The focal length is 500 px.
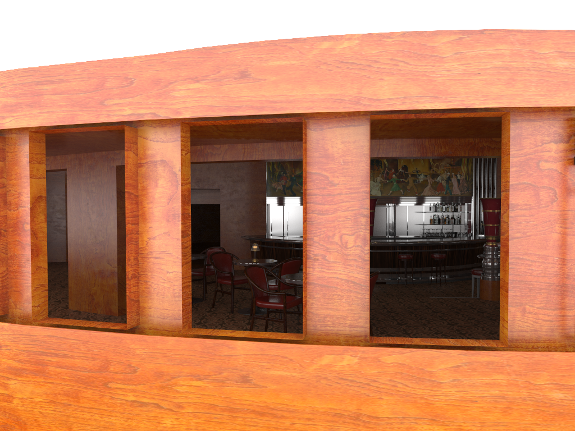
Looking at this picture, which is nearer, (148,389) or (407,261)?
(148,389)

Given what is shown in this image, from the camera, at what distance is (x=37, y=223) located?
150 inches

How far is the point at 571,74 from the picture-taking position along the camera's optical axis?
2934mm

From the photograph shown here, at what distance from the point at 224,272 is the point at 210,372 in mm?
3739

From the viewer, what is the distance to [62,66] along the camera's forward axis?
11.6 feet

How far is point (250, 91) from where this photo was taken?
3.19m

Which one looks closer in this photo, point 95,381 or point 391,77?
point 391,77

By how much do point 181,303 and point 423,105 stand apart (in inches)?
83.5

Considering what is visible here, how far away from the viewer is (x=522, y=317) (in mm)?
3203

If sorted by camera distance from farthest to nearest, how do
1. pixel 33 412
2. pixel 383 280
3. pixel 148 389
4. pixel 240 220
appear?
pixel 240 220
pixel 383 280
pixel 33 412
pixel 148 389

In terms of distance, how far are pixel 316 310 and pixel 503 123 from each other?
1.70 m

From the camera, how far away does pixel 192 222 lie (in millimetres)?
27477

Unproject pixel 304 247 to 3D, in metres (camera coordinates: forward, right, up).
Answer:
(3.26, 0.11, -0.16)

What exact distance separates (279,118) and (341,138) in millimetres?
443

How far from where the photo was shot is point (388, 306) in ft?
24.4

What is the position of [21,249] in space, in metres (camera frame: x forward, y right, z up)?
(3.99, -2.13, -0.22)

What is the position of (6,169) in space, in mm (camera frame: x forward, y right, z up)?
(4025, -2272, 426)

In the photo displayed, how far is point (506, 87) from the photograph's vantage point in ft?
9.71

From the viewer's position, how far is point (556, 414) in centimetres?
300

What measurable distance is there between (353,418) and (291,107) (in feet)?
6.55

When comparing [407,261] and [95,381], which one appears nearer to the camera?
[95,381]

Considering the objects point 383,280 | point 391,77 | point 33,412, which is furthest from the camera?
point 383,280

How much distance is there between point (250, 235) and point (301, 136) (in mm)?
9461
